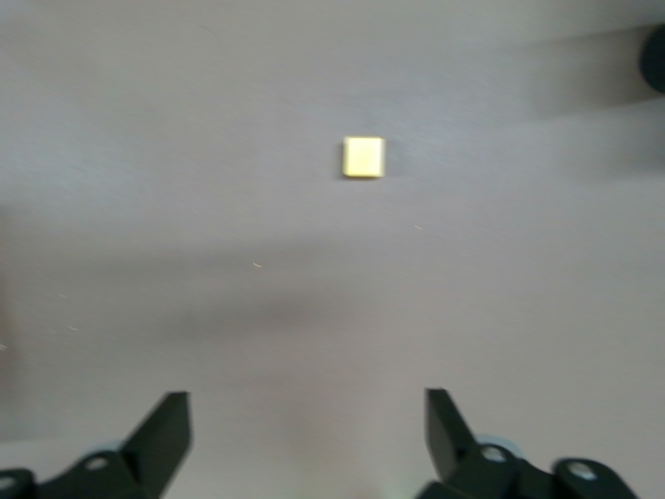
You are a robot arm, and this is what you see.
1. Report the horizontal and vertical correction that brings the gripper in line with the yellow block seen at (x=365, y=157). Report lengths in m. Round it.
0.05 m right, then 0.14 m up
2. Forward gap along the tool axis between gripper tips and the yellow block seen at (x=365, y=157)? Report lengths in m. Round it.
0.39 m
